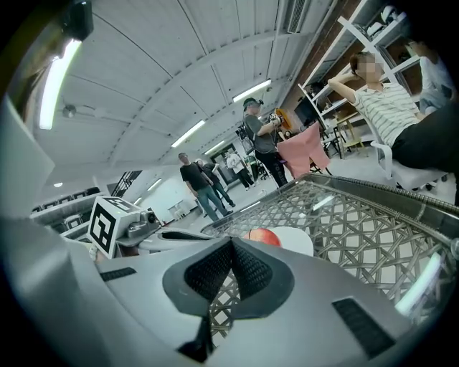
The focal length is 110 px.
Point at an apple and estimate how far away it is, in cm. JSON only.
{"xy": [264, 236], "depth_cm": 15.8}
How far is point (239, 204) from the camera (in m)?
3.047
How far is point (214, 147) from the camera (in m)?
5.032
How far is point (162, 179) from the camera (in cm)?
462.2
